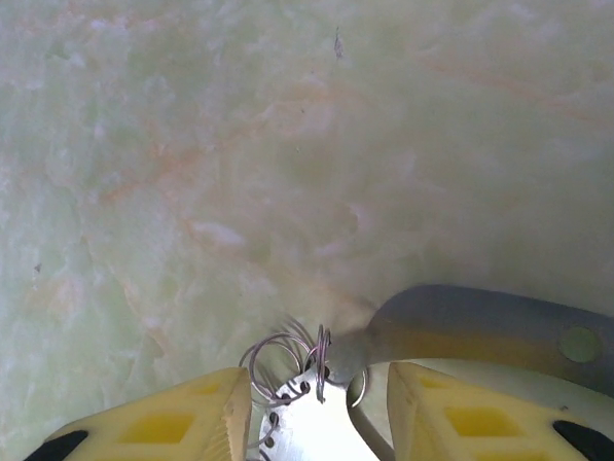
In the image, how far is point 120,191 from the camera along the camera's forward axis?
0.207 meters

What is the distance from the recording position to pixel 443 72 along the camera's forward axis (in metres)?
0.128

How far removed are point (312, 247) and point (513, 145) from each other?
74 millimetres

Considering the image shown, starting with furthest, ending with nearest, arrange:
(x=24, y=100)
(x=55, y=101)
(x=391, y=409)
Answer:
(x=24, y=100) → (x=55, y=101) → (x=391, y=409)

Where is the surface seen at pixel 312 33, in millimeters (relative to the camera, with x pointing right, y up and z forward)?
(2, 77, 156)

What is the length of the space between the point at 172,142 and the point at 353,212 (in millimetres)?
101

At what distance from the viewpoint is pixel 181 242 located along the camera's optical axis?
18.2 cm

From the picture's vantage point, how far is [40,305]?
23.7 centimetres

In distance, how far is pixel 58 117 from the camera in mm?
246

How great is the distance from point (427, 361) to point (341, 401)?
0.109 ft

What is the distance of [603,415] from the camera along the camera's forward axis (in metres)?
0.100

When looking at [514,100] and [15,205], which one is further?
[15,205]

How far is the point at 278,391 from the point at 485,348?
0.248 ft

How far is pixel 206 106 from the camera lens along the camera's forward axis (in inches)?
7.14

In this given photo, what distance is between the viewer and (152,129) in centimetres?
19.9

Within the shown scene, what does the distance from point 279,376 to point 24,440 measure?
187 mm

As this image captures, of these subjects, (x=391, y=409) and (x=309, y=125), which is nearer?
(x=391, y=409)

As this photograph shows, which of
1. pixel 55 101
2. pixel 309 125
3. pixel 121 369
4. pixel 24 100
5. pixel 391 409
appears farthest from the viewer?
pixel 24 100

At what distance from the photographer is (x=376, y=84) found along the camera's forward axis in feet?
0.459

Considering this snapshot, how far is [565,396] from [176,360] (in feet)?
0.479

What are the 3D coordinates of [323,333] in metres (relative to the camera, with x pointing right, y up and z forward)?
(0.006, -0.036, 0.142)

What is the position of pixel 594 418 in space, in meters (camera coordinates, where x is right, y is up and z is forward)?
(0.074, -0.048, 0.101)

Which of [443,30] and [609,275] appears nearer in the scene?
[609,275]
